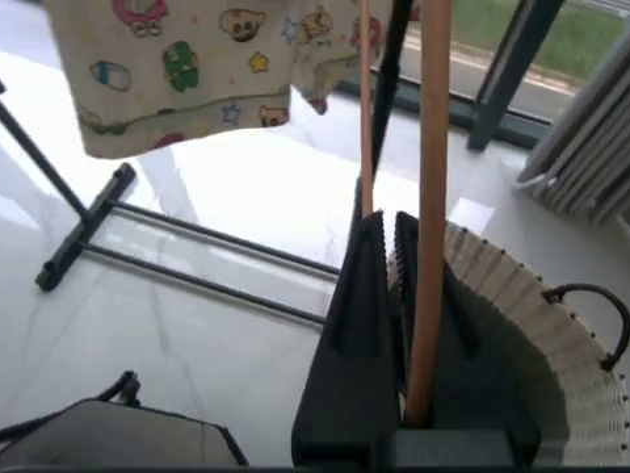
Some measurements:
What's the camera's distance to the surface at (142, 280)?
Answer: 121.1 centimetres
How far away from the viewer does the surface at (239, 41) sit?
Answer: 49.9 centimetres
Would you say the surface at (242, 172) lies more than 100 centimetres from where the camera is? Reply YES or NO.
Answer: YES
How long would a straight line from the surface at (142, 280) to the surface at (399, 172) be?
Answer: 86.2 centimetres
